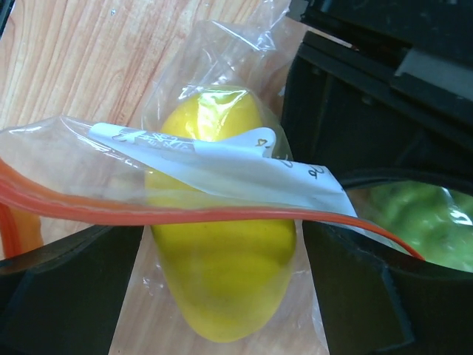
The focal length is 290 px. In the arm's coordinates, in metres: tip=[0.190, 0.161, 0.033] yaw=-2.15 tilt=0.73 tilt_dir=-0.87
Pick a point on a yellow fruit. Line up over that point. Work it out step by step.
Yellow fruit: pixel (227, 270)
Going straight down, the gripper lands at: (221, 213)
Error right in the picture: about -0.006 m (as if seen from straight overhead; perspective puts the point's pixel right of the landing spot)
Error up in the picture: about -0.011 m
Picture right, in the arm's axes = (cos(yaw), sin(yaw)) = (cos(-2.15), sin(-2.15)) = (-0.547, -0.837)
Picture up, in the arm's axes = (-sin(yaw), cos(yaw)) = (0.837, -0.547)
Move = error right * picture right + error up * picture up = -0.006 * (-0.547, -0.837) + (-0.011) * (0.837, -0.547) = (-0.006, 0.011) m
Goal = tip + move = (0.190, 0.161) + (-0.006, 0.011) = (0.184, 0.172) m
Distance to move = sqrt((-0.006)^2 + 0.011^2) = 0.013 m
Lined up before moving (within 0.02 m)? 0.013 < 0.02, so yes
